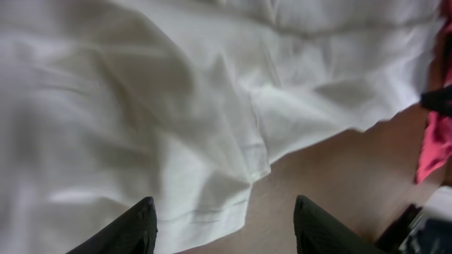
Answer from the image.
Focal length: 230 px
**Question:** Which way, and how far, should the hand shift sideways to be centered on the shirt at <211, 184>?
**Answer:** 0.011 metres left

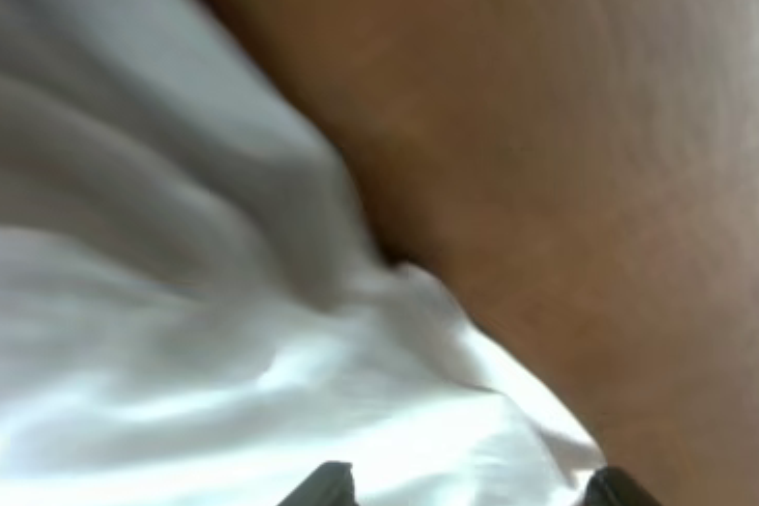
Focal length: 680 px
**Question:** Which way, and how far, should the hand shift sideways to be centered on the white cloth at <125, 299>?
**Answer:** 0.055 metres left

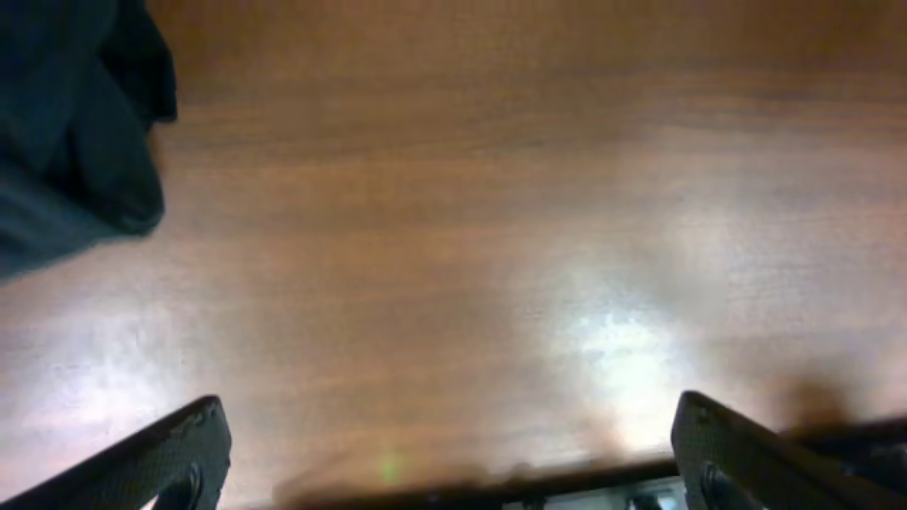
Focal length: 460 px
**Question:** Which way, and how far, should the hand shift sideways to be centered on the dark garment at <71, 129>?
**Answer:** 0.133 metres left

